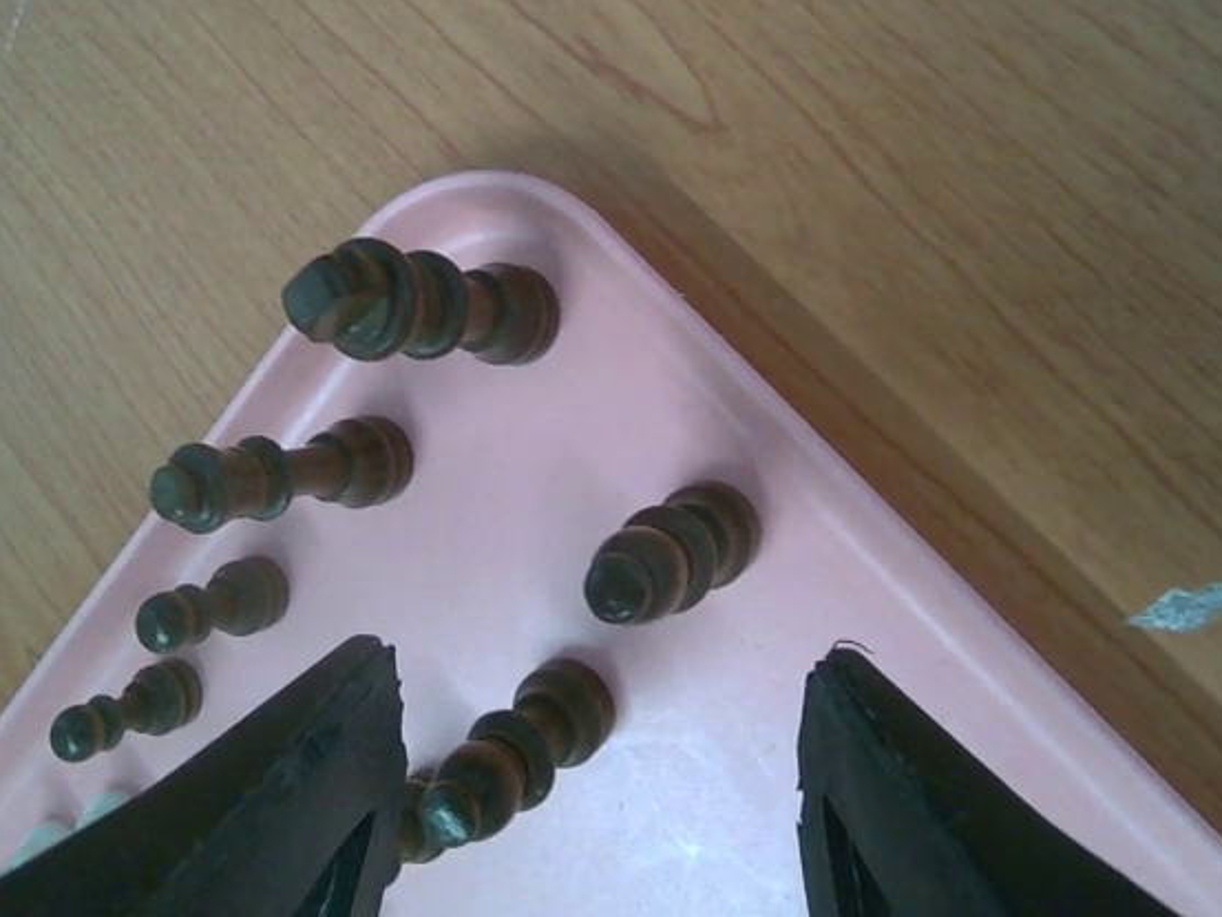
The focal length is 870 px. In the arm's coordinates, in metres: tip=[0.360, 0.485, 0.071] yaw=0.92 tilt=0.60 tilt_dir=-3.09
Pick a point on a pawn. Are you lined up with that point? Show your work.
Pawn: pixel (683, 546)
Where the gripper would land if it went straight down: (734, 593)
Offset right in the picture ~ 0.001 m
Offset up in the picture ~ 0.012 m
Picture right, in the arm's axes = (cos(yaw), sin(yaw)) = (cos(0.92), sin(0.92)) = (0.606, 0.796)
Picture up, in the arm's axes = (-sin(yaw), cos(yaw)) = (-0.796, 0.606)
Move = offset right * picture right + offset up * picture up = 0.001 * (0.606, 0.796) + 0.012 * (-0.796, 0.606) = (-0.009, 0.008) m
Target = tip + move = (0.360, 0.485) + (-0.009, 0.008) = (0.351, 0.493) m
Length of the move = sqrt((-0.009)**2 + 0.008**2) = 0.012 m
Lined up (within 0.02 m)? 0.012 < 0.02, so yes
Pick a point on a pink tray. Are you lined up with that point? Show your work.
Pink tray: pixel (542, 454)
Where the gripper would land if it went straight down: (734, 593)
Offset right in the picture ~ -0.034 m
Offset up in the picture ~ 0.020 m
Picture right, in the arm's axes = (cos(yaw), sin(yaw)) = (cos(0.92), sin(0.92)) = (0.606, 0.796)
Picture up, in the arm's axes = (-sin(yaw), cos(yaw)) = (-0.796, 0.606)
Move = offset right * picture right + offset up * picture up = -0.034 * (0.606, 0.796) + 0.020 * (-0.796, 0.606) = (-0.037, -0.015) m
Target = tip + move = (0.360, 0.485) + (-0.037, -0.015) = (0.323, 0.470) m
Length of the move = sqrt((-0.037)**2 + (-0.015)**2) = 0.040 m
Lined up (within 0.02 m)? 0.040 >= 0.02, so no
